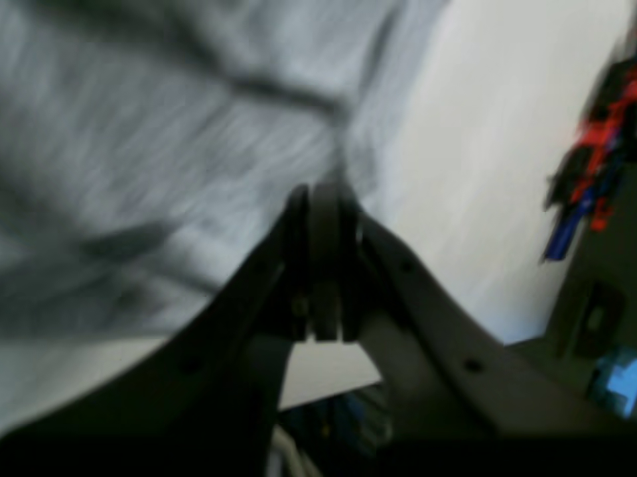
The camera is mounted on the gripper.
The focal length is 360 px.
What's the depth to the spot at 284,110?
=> approximately 0.136 m
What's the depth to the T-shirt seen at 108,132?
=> approximately 0.099 m
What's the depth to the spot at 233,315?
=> approximately 0.069 m
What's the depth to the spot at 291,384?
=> approximately 0.195 m
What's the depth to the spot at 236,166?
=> approximately 0.129 m
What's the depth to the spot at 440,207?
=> approximately 0.255 m
